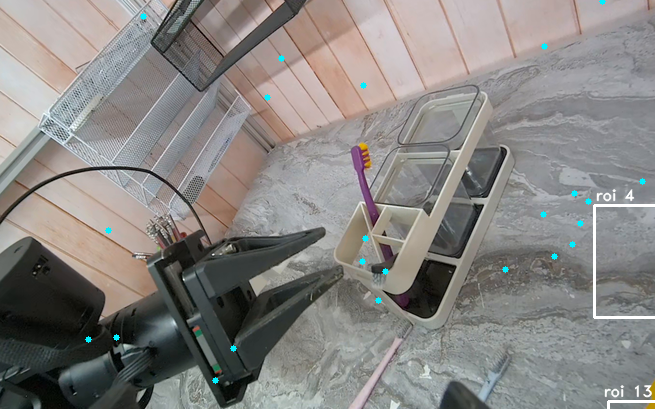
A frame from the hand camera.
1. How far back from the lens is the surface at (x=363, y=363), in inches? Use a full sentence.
From the lens, the surface at (x=363, y=363) is about 15.6 in away.
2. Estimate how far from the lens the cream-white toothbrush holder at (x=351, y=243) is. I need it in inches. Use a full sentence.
From the lens, the cream-white toothbrush holder at (x=351, y=243) is about 14.8 in away.
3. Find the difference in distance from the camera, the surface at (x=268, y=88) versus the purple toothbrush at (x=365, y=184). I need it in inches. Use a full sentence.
Compared with the purple toothbrush at (x=365, y=184), the surface at (x=268, y=88) is farther from the lens by 19.9 in.
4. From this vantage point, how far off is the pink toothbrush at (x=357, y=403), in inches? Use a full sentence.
From the lens, the pink toothbrush at (x=357, y=403) is about 14.3 in away.
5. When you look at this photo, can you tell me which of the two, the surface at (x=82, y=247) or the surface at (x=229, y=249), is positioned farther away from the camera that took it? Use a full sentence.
Of the surface at (x=82, y=247) and the surface at (x=229, y=249), the camera is farther from the surface at (x=82, y=247).
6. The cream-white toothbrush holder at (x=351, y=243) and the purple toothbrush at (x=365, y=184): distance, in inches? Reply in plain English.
Straight-line distance, the cream-white toothbrush holder at (x=351, y=243) to the purple toothbrush at (x=365, y=184): 2.6 in.
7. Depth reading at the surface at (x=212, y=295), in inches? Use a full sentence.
The depth of the surface at (x=212, y=295) is 6.9 in.
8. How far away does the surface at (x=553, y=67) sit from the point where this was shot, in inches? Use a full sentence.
The surface at (x=553, y=67) appears at a camera distance of 19.1 in.
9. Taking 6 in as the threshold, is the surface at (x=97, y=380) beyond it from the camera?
yes
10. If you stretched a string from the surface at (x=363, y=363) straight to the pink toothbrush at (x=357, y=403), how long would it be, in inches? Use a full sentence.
The surface at (x=363, y=363) and the pink toothbrush at (x=357, y=403) sit about 1.8 in from each other.
